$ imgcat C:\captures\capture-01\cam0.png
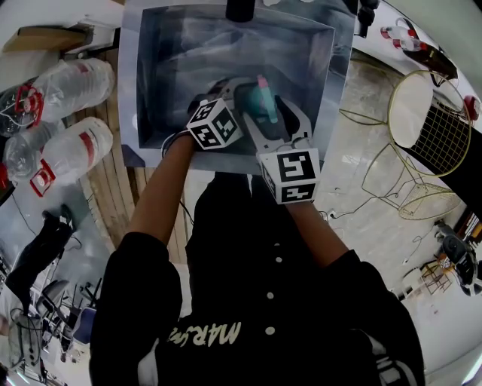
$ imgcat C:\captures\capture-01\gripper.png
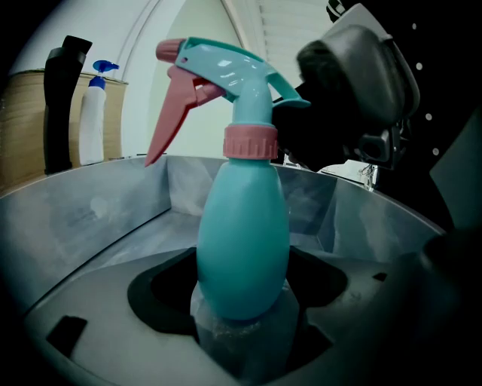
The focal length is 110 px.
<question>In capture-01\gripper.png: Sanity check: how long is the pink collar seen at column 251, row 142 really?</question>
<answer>about 3.1 centimetres</answer>
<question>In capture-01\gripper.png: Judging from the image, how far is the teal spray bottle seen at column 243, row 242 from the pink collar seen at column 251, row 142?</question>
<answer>about 5.3 centimetres</answer>
